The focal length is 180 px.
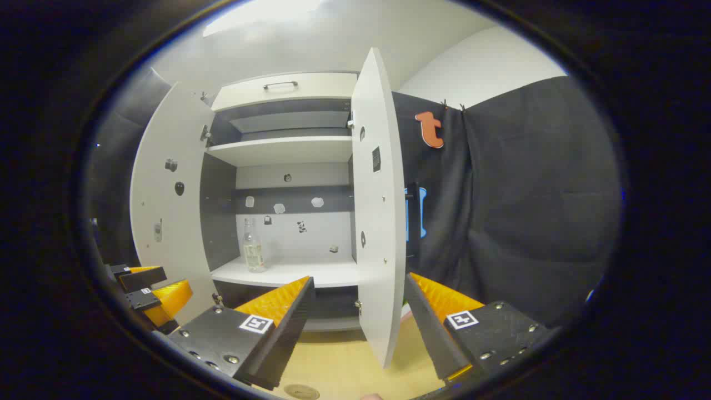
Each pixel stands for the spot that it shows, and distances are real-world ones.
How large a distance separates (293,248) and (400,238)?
1.820ft

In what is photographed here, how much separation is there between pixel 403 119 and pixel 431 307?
104.9 centimetres

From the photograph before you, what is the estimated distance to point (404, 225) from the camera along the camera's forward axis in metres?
0.211

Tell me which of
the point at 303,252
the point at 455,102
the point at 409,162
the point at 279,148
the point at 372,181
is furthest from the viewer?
the point at 455,102

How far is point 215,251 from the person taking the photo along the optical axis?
1.417 ft

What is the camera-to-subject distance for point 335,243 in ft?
2.250

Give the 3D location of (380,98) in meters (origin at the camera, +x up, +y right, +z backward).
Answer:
(0.186, 0.038, -0.226)

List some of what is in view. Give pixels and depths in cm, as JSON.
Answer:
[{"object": "bottle", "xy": [253, 253], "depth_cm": 47.8}]

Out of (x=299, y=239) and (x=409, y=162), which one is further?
(x=409, y=162)

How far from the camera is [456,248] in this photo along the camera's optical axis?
37.52 inches

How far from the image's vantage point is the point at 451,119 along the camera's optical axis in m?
0.965

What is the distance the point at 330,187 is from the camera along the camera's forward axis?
689 millimetres

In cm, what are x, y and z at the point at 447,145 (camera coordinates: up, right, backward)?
(42.1, 58.2, -94.8)

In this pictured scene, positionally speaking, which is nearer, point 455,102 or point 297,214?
point 297,214

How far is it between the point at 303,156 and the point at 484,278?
1.242 metres

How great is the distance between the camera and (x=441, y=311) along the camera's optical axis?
78mm

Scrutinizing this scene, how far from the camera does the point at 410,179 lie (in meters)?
0.890

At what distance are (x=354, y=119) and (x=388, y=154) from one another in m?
0.290
